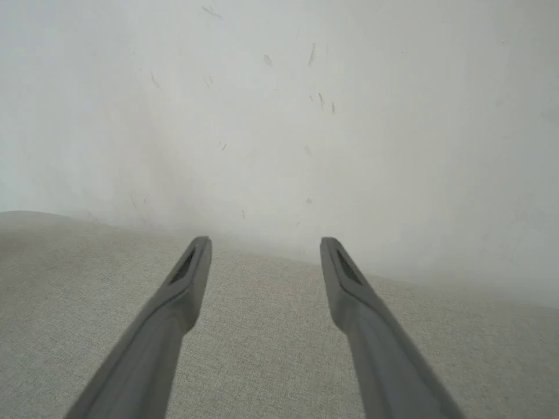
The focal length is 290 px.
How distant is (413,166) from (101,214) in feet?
2.224

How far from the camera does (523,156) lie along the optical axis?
0.365m

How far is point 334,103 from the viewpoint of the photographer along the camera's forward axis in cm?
40.2

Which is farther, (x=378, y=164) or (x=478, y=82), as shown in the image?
(x=378, y=164)

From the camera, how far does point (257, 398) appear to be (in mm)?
224

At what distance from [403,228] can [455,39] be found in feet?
0.855

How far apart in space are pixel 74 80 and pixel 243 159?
1.195 feet

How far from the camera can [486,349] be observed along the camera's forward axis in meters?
0.283

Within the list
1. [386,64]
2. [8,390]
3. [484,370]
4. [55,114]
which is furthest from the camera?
[55,114]

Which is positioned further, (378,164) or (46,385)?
(378,164)

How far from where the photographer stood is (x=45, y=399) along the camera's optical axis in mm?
211

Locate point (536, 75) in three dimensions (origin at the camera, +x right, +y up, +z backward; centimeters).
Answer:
(29.1, 15.2, -32.3)

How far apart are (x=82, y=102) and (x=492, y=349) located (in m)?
0.732

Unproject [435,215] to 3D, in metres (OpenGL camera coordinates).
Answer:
(0.232, -0.009, -0.434)

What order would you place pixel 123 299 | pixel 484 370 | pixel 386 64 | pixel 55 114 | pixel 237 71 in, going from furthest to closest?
pixel 55 114, pixel 237 71, pixel 386 64, pixel 123 299, pixel 484 370

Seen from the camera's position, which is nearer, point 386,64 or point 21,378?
point 21,378

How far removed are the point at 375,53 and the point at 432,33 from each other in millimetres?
64

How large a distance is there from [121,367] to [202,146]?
0.474m

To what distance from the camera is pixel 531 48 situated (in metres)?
0.314

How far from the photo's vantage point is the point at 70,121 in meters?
0.569

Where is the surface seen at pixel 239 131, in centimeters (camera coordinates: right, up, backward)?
(-6.5, 12.6, -46.6)

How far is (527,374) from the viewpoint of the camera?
0.852 ft

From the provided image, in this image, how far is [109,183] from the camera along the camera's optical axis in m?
0.617
